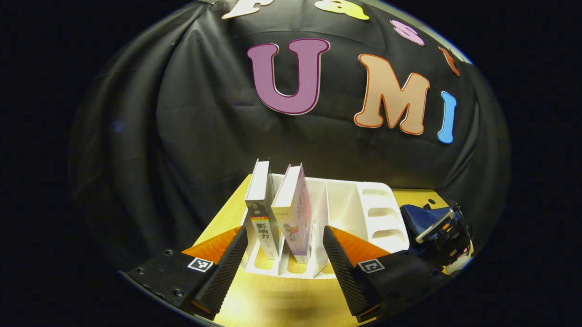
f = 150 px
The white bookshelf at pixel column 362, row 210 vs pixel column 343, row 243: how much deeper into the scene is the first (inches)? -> 7.1
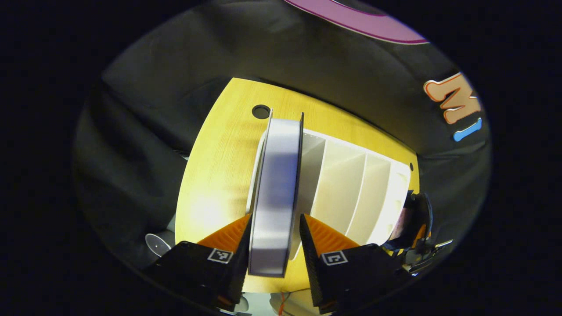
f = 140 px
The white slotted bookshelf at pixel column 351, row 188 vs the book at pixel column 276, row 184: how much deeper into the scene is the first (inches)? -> 3.5
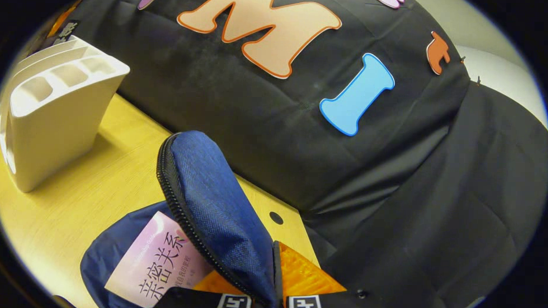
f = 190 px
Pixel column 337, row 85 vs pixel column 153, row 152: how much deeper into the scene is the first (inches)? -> 3.4
